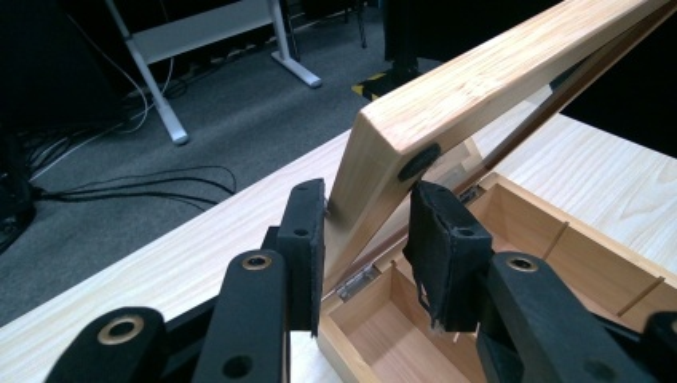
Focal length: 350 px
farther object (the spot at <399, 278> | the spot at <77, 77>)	the spot at <77, 77>
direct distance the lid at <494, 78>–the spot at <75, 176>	2.0 metres
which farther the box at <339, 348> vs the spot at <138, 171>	the spot at <138, 171>
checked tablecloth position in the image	not visible
